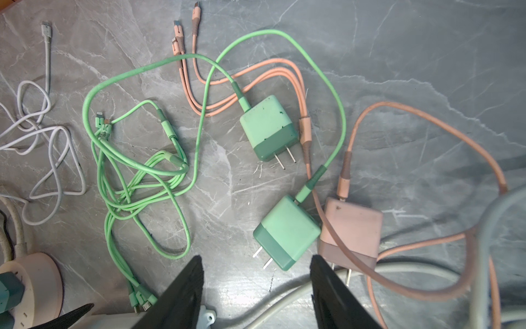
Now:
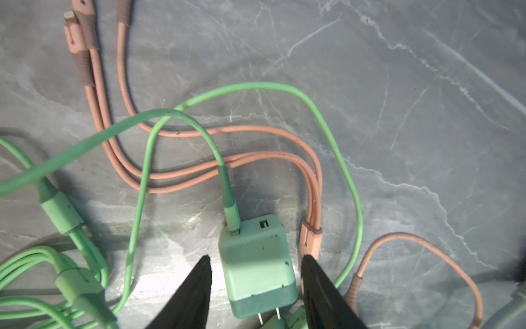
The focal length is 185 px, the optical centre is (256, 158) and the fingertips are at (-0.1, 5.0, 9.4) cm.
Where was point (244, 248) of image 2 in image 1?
[253, 113]
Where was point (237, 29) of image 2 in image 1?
[248, 18]
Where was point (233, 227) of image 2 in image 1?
[245, 109]
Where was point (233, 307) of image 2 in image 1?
[256, 152]
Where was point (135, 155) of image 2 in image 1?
[200, 99]
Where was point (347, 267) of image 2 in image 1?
[337, 146]
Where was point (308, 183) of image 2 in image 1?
[294, 85]
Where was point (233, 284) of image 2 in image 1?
[251, 135]
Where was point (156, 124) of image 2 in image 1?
[207, 77]
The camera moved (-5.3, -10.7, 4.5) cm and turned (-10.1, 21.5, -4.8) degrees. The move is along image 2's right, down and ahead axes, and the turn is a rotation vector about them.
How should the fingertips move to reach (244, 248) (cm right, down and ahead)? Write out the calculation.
Same point in image 1: (253, 113)
Lens distortion: small
Without the rotation = (253, 113) rotated by (10.1, -21.5, 4.8) degrees = (183, 68)
Shift in y = 68 - 248 = -180 px
Pixels from centre = 68 - 158 = -90 px
Depth = (focal length * move down - pixels from centre * move ahead) / shift = (185 * (-10.7) - (-90) * 4.5) / (-180) = (-1979.5 - (-405)) / (-180) = -1574.5 / (-180) = 8.7 cm
Right of the camera ~ -0.6 cm
Down from the camera ~ 4.0 cm
Offset = (right, down, depth) - fingertips = (-0.6, 4.0, 8.7) - (-0.1, 5.0, 9.4) = (-0.5, -1.0, -0.7) cm
Between the fingers? maybe
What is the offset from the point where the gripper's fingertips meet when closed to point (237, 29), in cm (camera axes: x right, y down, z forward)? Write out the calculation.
Same point in image 1: (248, 18)
Lens distortion: small, but non-square pixels can throw off triangulation
Estimated depth ~ 11.9 cm
Right of the camera ~ -1.2 cm
Down from the camera ~ -7.8 cm
Offset = (right, down, depth) - fingertips = (-1.2, -7.8, 11.9) - (-0.1, 5.0, 9.4) = (-1.1, -12.8, 2.5) cm
Between the fingers? no
